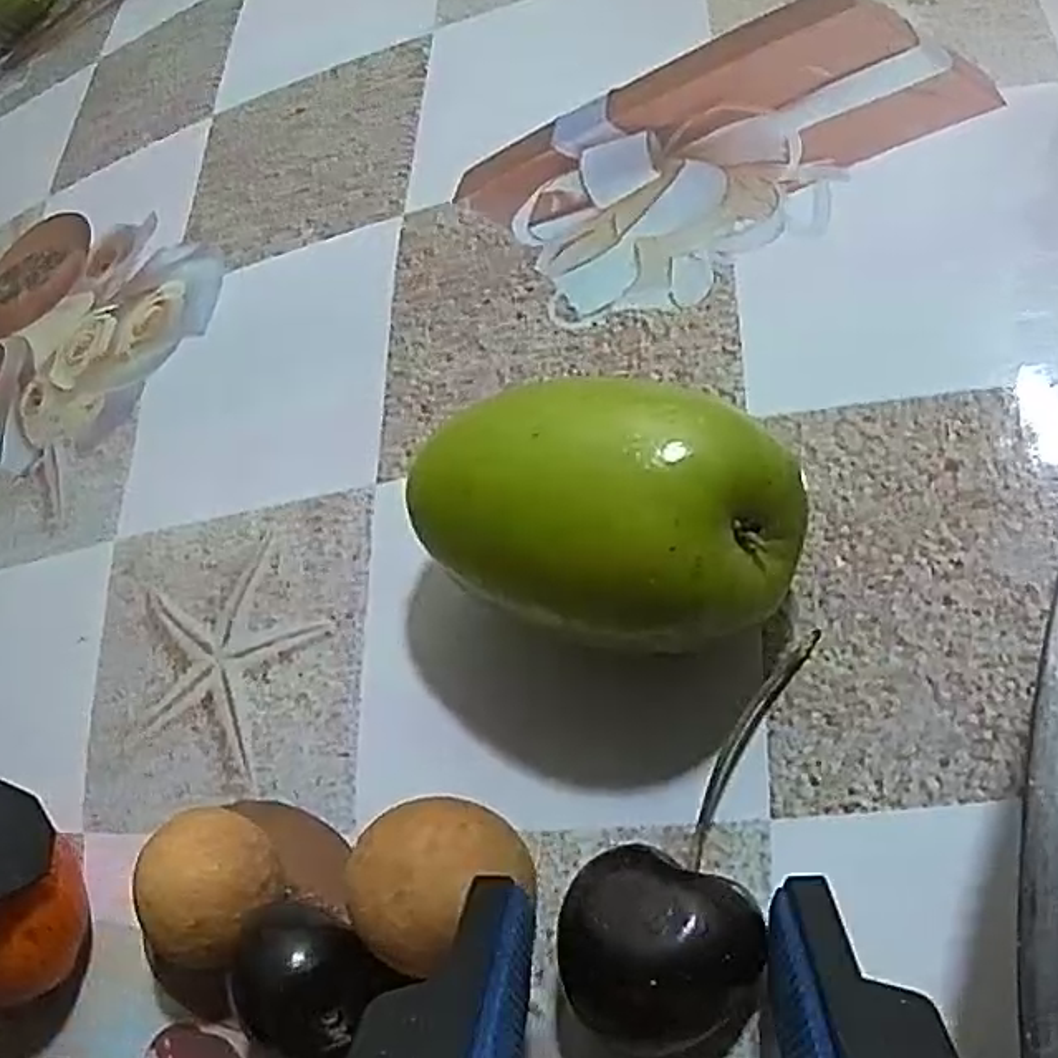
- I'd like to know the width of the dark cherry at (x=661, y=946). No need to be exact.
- roughly 3 centimetres
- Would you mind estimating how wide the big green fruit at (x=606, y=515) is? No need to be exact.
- 3 centimetres wide.
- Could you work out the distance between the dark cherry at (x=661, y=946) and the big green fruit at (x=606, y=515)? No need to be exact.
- Just about 5 centimetres.
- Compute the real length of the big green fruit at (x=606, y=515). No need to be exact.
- Somewhere around 6 centimetres.
